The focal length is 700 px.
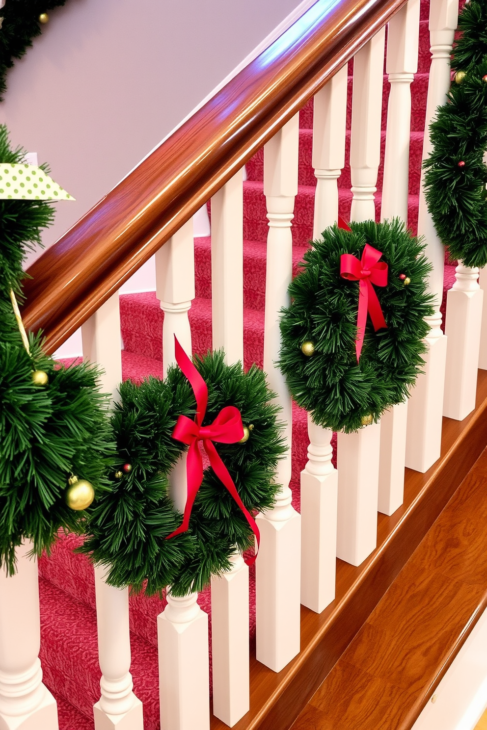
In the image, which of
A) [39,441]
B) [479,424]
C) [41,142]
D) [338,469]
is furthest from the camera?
[41,142]

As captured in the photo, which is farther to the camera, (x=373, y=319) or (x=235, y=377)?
(x=373, y=319)

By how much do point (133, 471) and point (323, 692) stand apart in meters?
0.74

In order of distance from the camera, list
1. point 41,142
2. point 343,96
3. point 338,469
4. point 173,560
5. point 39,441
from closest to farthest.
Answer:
point 39,441
point 173,560
point 343,96
point 338,469
point 41,142

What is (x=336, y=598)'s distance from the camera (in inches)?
52.2

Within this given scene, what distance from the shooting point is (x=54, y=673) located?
1.33 m

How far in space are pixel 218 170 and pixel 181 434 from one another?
0.34 m

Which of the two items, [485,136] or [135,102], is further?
[135,102]

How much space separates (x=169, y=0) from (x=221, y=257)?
186 cm

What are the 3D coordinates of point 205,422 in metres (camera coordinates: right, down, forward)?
(-0.05, 0.07, 0.91)

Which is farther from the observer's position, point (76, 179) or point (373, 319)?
point (76, 179)

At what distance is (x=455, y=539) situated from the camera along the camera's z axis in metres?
1.54

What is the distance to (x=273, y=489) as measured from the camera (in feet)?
3.21

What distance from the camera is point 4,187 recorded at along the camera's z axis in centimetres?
64

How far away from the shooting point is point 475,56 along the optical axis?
4.17 feet

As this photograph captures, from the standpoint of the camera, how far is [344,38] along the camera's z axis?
104 cm

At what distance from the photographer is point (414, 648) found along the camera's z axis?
4.44 feet

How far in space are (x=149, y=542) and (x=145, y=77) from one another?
2039mm

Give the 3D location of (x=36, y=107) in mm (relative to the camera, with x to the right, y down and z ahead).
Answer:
(-723, -901, 2443)

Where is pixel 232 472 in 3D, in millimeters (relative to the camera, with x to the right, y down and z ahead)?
(-15, 145, 942)

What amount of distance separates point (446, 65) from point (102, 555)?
1.08m

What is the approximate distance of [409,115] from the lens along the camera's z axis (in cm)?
127

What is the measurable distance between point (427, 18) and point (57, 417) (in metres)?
2.43
